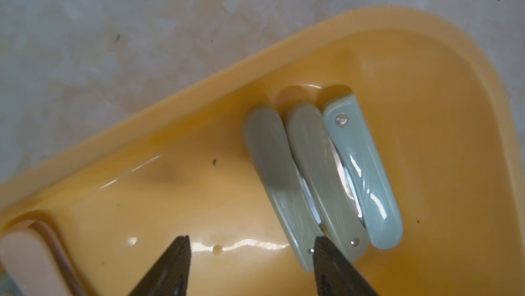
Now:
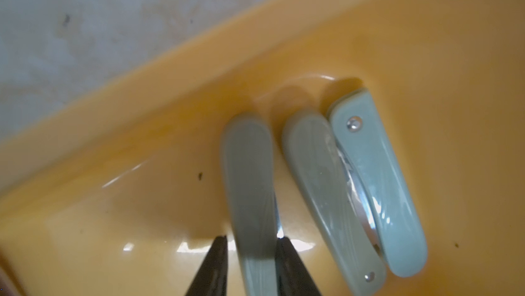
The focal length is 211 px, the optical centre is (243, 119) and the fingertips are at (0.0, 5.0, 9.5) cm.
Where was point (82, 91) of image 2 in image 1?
[126, 93]
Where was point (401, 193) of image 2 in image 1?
[380, 178]
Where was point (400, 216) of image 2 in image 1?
[379, 197]
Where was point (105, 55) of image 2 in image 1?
[145, 65]
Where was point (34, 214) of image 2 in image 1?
[81, 189]
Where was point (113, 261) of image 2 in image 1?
[141, 230]
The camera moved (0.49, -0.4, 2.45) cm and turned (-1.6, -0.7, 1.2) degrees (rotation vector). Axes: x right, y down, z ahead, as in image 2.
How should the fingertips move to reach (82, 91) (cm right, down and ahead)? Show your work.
In image 1: (126, 93)
Lens distortion: small
Corrected for the turn = (126, 93) rotated by (1.6, 0.7, -1.2) degrees = (128, 90)
Shift in x = 128 - 82 = 46 px
Pixels from centre = 128 - 243 = -115 px
Depth = (focal length * move right - pixels from centre * move ahead) / shift = (211 * 0.49 - (-115) * 2.45) / 46 = (103.39 - (-281.75)) / 46 = 385.14 / 46 = 8.4 cm
Right of the camera = (x - centre x) * depth / focal length = (82 - 243) * 8.4 / 211 = -6.4 cm
Down from the camera = (y - centre y) * depth / focal length = (91 - 119) * 8.4 / 211 = -1.1 cm
Offset = (right, down, depth) - fingertips = (-6.4, -1.1, 8.4) - (0.0, 5.0, 9.5) = (-6.4, -6.1, -1.1) cm
Between the fingers? no
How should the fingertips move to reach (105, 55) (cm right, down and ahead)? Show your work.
In image 1: (145, 65)
Lens distortion: small
Corrected for the turn = (145, 65) rotated by (1.6, 0.7, -1.2) degrees = (146, 61)
Shift in x = 146 - 105 = 41 px
Pixels from centre = 146 - 243 = -97 px
Depth = (focal length * move right - pixels from centre * move ahead) / shift = (211 * 0.49 - (-97) * 2.45) / 41 = (103.39 - (-237.65)) / 41 = 341.04 / 41 = 8.3 cm
Right of the camera = (x - centre x) * depth / focal length = (105 - 243) * 8.3 / 211 = -5.4 cm
Down from the camera = (y - centre y) * depth / focal length = (55 - 119) * 8.3 / 211 = -2.5 cm
Offset = (right, down, depth) - fingertips = (-5.4, -2.5, 8.3) - (0.0, 5.0, 9.5) = (-5.4, -7.5, -1.2) cm
Between the fingers? no
